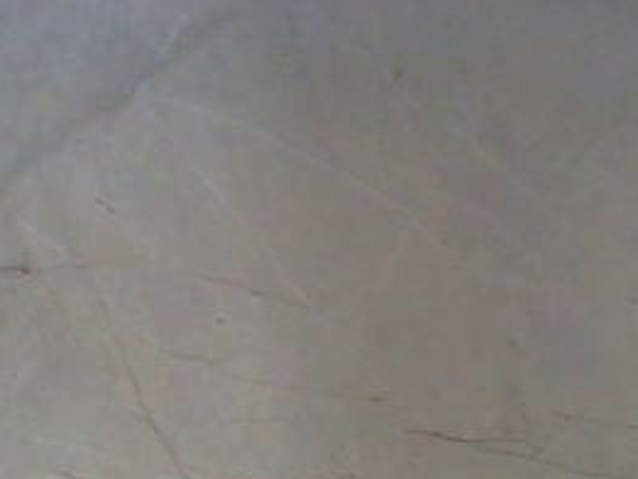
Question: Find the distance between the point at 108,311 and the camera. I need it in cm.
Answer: 20.1 centimetres

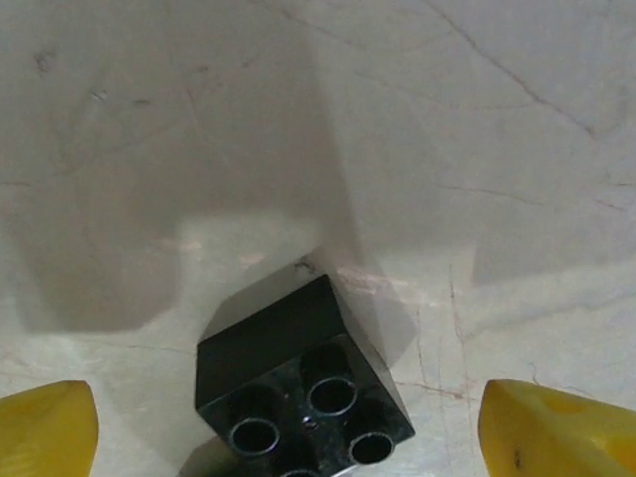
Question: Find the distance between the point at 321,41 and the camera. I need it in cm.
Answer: 8.7 centimetres

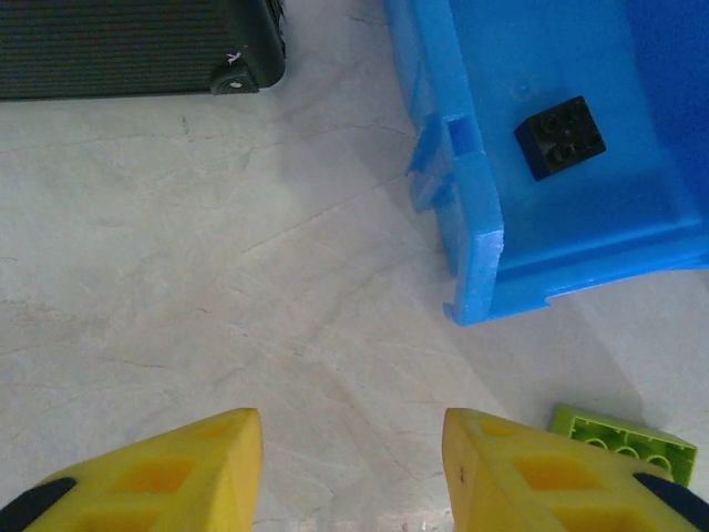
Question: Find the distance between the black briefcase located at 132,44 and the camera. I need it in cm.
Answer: 18.2 centimetres

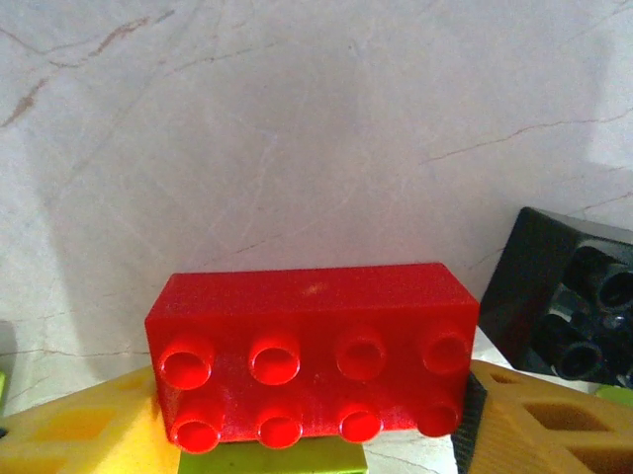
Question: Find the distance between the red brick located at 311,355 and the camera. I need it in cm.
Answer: 7.5 centimetres

